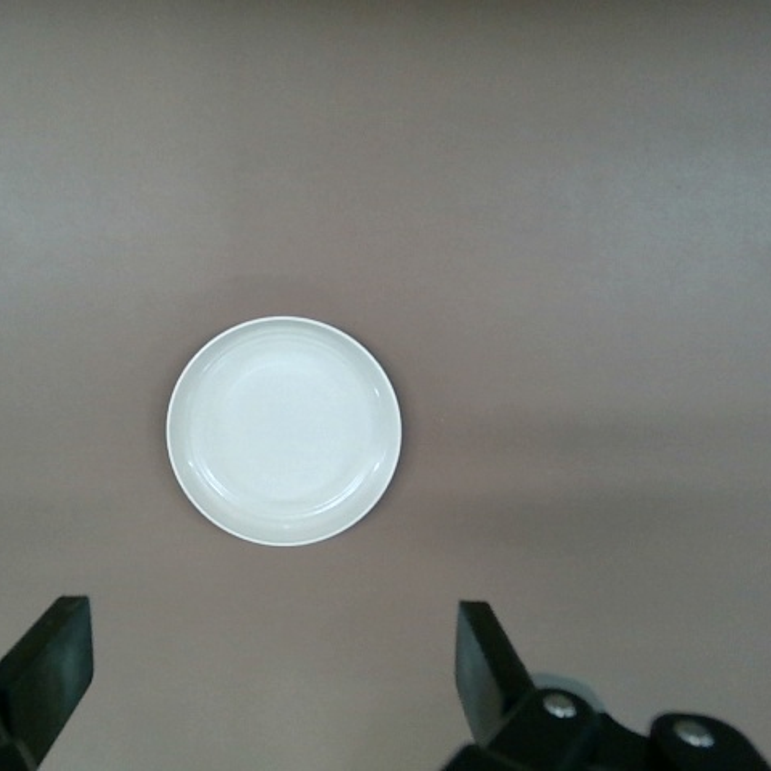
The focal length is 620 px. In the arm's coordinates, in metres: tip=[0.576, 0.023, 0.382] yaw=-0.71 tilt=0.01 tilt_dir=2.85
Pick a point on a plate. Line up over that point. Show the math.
Plate: at (281, 418)
Spot straight below the gripper: (309, 403)
Error right in the image ≈ -0.024 m
Error up in the image ≈ -0.013 m
Image right, in the arm's axes = (cos(yaw), sin(yaw)) = (cos(-0.71), sin(-0.71)) = (0.758, -0.652)
Image up, in the arm's axes = (-sin(yaw), cos(yaw)) = (0.652, 0.758)
Move = error right * image right + error up * image up = -0.024 * (0.758, -0.652) + (-0.013) * (0.652, 0.758) = (-0.027, 0.006) m
Goal = tip + move = (0.576, 0.023) + (-0.027, 0.006) = (0.549, 0.029) m
Distance to move = sqrt((-0.027)^2 + 0.006^2) = 0.028 m
Lined up already (within 0.02 m)? 0.028 >= 0.02, so no
